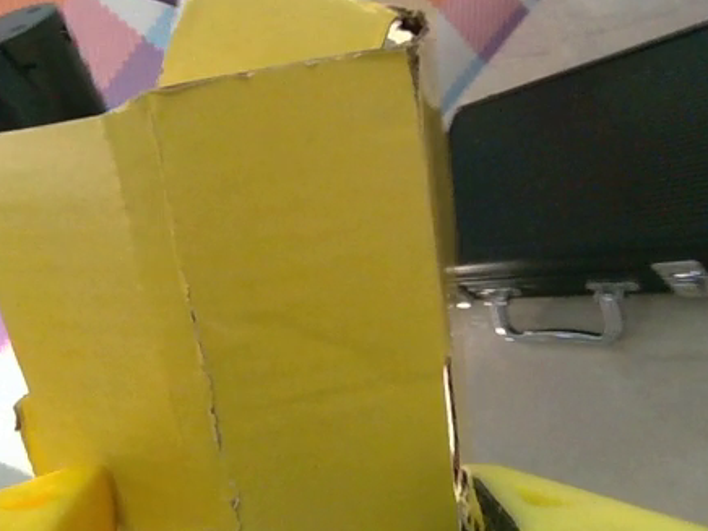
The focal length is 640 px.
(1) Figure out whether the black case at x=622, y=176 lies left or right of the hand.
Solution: Right, as far as I can tell.
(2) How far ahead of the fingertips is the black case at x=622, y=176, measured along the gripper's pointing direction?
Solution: About 35.7 centimeters along the axis.
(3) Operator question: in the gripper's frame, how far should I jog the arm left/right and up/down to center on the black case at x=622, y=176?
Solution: Move the gripper 24.1 centimeters to the right and 7.3 centimeters down.
